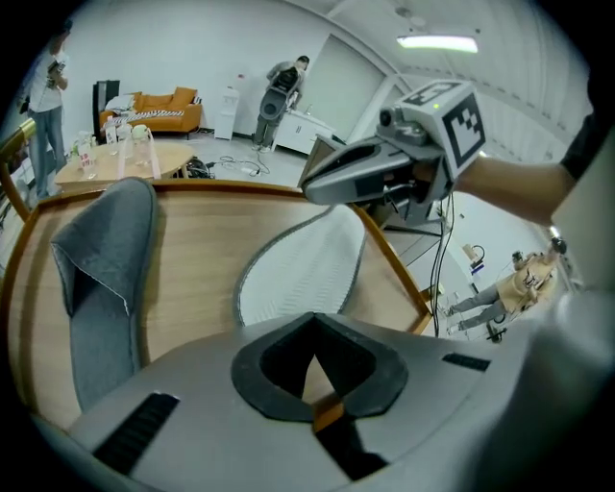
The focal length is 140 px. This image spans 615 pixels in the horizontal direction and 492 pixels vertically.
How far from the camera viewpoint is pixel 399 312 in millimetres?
197

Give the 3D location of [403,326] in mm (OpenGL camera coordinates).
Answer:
(141, -127, -185)

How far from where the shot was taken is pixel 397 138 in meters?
0.106

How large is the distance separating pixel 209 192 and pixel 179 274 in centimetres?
12.5

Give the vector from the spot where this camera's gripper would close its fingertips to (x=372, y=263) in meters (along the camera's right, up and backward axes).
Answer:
(0.098, 0.019, -0.130)

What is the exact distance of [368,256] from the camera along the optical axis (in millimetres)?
249

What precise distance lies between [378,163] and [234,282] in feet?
0.569

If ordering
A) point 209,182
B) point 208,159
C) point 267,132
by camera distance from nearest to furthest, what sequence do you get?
point 209,182 < point 208,159 < point 267,132

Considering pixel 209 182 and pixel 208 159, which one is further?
pixel 208 159

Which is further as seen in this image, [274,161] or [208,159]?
[274,161]

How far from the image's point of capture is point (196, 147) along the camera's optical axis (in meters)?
1.457

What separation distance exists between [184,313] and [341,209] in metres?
0.274

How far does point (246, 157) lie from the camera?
1768 millimetres

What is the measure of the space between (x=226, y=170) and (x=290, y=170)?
3.107 feet

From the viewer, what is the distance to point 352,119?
8.566 ft

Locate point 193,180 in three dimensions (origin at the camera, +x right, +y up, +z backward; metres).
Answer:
(-0.164, 0.089, -0.161)

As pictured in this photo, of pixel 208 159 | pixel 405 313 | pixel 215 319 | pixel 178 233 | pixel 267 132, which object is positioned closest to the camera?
pixel 215 319

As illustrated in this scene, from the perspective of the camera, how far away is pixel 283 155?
2.363 meters

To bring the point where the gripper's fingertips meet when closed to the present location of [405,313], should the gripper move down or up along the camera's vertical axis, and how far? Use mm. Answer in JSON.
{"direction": "down", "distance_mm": 62}

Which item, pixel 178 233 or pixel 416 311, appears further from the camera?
pixel 416 311

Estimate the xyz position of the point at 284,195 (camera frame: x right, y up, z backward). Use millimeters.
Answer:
(-46, 85, -247)

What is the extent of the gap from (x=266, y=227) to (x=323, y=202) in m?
0.091

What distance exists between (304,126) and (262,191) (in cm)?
267.9

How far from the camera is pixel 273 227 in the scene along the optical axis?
0.651 feet

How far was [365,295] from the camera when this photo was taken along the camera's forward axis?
193 mm

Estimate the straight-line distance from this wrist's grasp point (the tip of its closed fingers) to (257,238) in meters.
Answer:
0.118

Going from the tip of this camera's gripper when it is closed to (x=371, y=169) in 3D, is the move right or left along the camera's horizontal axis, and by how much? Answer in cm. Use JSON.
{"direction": "right", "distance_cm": 4.2}
